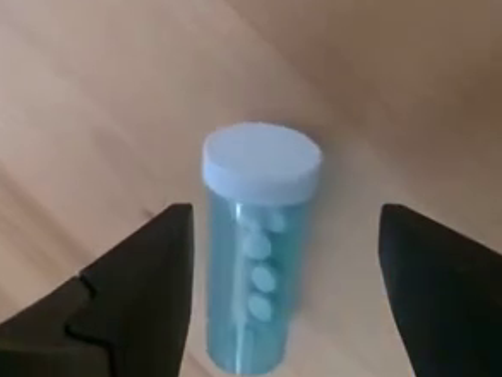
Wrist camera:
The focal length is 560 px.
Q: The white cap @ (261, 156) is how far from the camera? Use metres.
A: Approximately 0.124 m
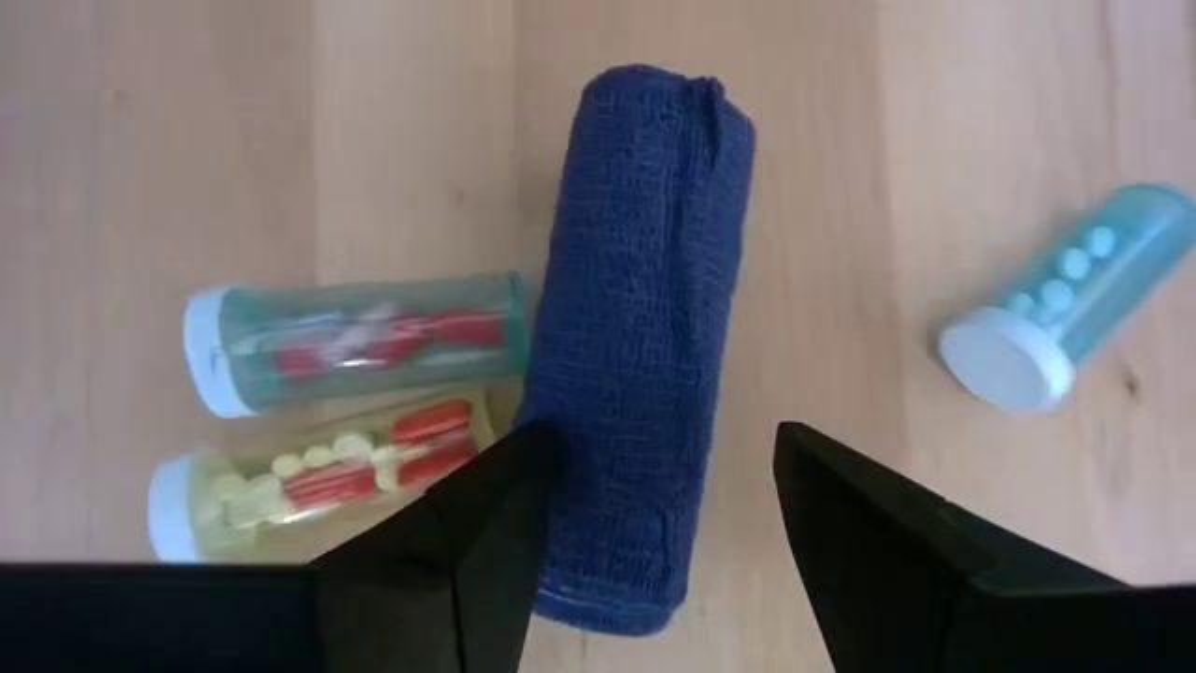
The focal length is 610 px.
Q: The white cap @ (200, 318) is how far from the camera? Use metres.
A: Approximately 0.115 m
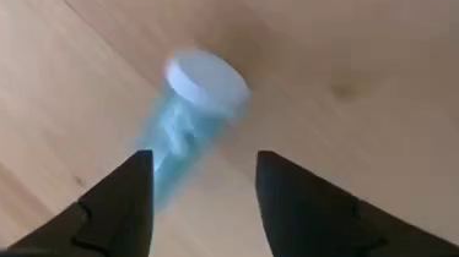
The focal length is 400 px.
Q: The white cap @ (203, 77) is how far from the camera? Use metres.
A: Approximately 0.135 m
